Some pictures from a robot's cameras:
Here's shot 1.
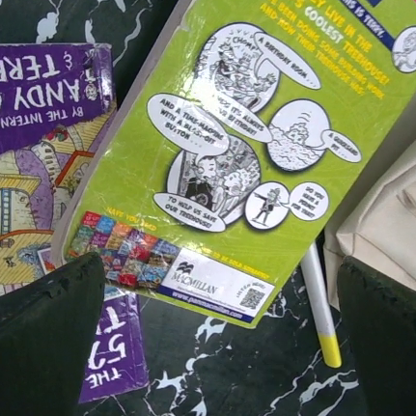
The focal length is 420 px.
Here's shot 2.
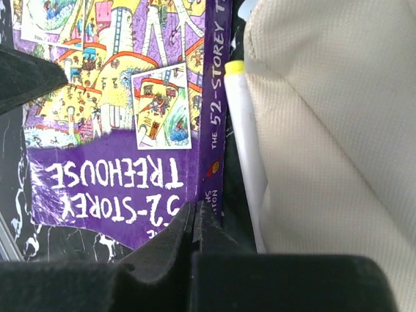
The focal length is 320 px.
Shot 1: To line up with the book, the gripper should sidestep right.
